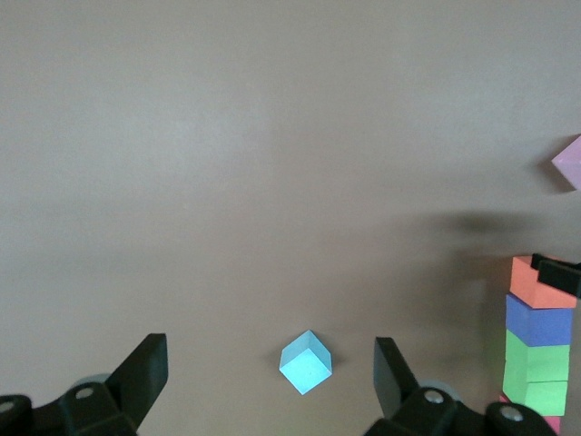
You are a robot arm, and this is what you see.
Input: Does nudging the light blue cube at column 306, row 361 on its left side, as the camera sees it, move it closer or farther, relative to the column?
Output: closer
Input: For someone opposite the camera, to bring the column closer to the light blue cube at column 306, row 361, should I say move it to your right or left?
Output: right
